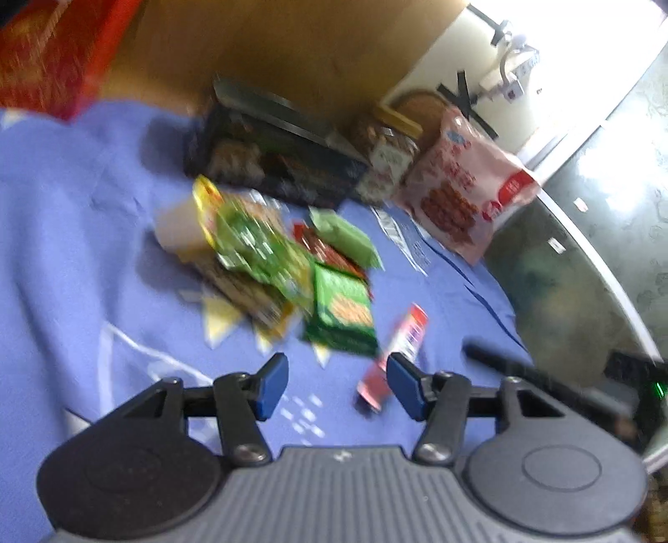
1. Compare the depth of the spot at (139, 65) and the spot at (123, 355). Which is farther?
the spot at (139, 65)
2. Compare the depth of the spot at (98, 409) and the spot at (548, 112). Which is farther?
the spot at (548, 112)
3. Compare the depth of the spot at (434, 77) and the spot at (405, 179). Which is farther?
the spot at (405, 179)
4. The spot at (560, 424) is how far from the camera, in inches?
2.4 in
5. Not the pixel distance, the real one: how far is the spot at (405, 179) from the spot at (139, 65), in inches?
19.7 in
